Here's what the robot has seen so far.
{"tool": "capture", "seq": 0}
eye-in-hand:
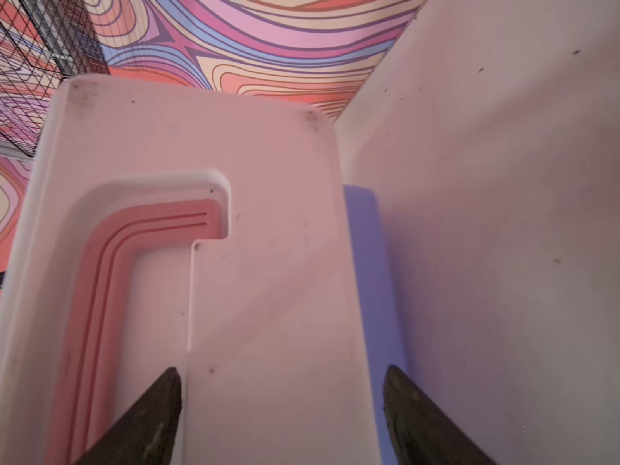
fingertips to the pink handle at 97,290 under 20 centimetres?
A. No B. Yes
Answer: B
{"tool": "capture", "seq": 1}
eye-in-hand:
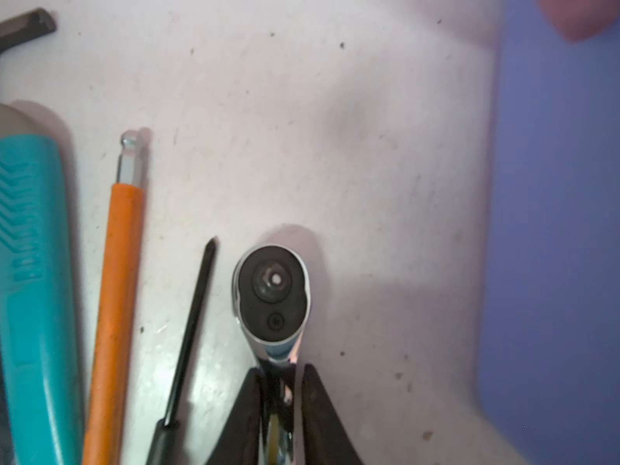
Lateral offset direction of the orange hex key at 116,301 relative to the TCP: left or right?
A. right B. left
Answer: B
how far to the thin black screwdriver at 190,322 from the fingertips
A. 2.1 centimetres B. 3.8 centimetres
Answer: B
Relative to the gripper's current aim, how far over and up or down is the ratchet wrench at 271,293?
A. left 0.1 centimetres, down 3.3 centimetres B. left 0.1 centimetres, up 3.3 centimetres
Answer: B
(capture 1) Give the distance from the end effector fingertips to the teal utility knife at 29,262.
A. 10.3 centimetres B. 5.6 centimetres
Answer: A
